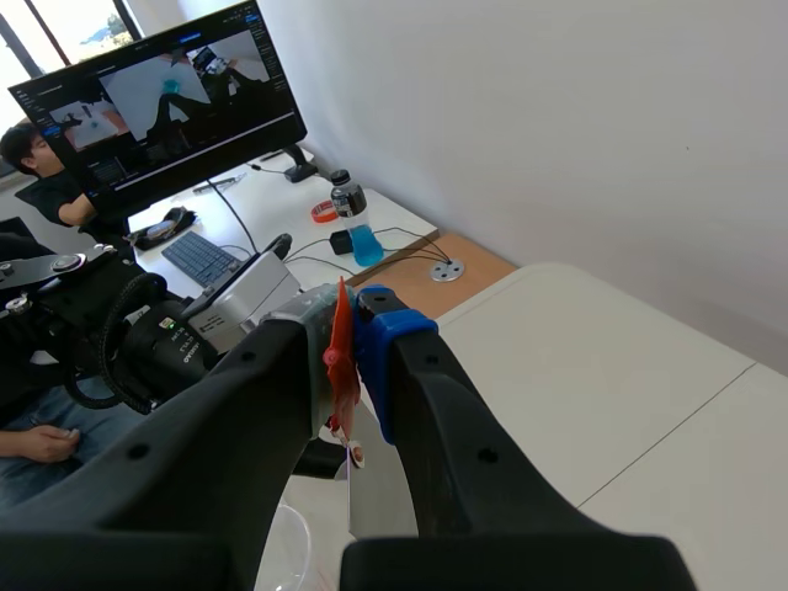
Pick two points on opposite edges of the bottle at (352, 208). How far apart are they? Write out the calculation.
True span: about 23.1 cm
Edges: (337, 170), (374, 264)
Span in the image = sqrt((374 - 337)^2 + (264 - 170)^2) = 101 px
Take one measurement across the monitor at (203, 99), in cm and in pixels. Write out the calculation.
True span: about 60.1 cm
Edges: (58, 155), (282, 69)
Span in the image = sqrt((282 - 58)^2 + (155 - 69)^2) = 240 px
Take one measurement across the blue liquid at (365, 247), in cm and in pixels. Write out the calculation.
True span: about 9.0 cm
Edges: (359, 227), (371, 263)
Span in the image = sqrt((371 - 359)^2 + (263 - 227)^2) = 38 px
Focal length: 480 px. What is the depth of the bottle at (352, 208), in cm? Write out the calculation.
Depth = focal length * true span / span in the image = 480 * 23.1 / 101 = 109.8 cm
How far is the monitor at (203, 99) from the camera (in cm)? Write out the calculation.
Depth = focal length * true span / span in the image = 480 * 60.1 / 240 = 120.2 cm
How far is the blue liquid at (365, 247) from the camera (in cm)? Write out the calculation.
Depth = focal length * true span / span in the image = 480 * 9.0 / 38 = 113.7 cm
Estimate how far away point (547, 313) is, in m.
0.560
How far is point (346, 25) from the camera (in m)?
1.089
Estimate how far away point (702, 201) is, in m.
0.573
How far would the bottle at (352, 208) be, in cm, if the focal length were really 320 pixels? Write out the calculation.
Depth = focal length * true span / span in the image = 320 * 23.1 / 101 = 73.2 cm
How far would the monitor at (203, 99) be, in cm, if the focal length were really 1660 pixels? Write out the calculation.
Depth = focal length * true span / span in the image = 1660 * 60.1 / 240 = 415.7 cm
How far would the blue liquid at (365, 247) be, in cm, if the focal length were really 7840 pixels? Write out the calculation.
Depth = focal length * true span / span in the image = 7840 * 9.0 / 38 = 1856.8 cm
